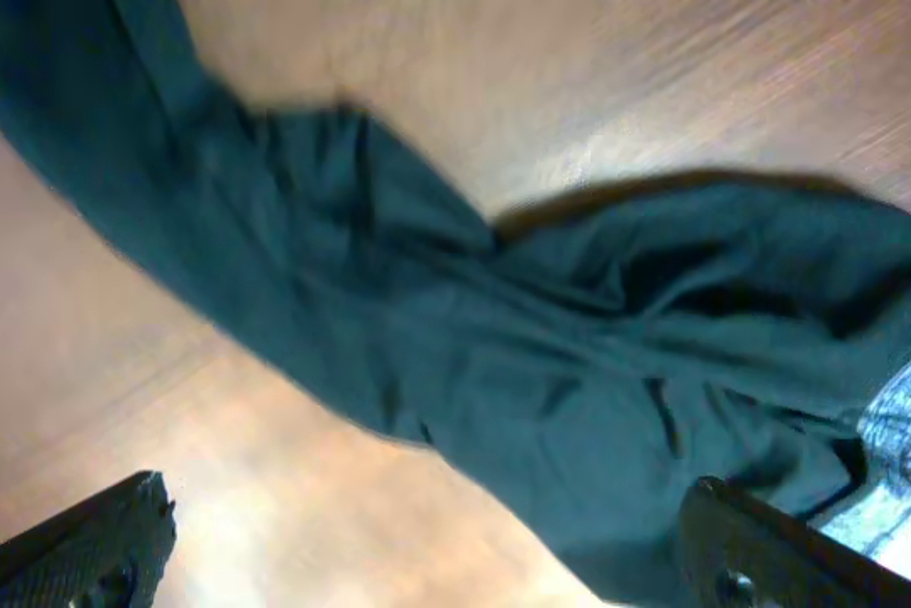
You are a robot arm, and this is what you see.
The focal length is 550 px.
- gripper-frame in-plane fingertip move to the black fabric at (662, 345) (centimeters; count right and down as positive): (12.5, 7.0)
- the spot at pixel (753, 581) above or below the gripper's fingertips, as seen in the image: below
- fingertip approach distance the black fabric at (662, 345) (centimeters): 18.3
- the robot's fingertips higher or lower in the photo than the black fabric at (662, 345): lower
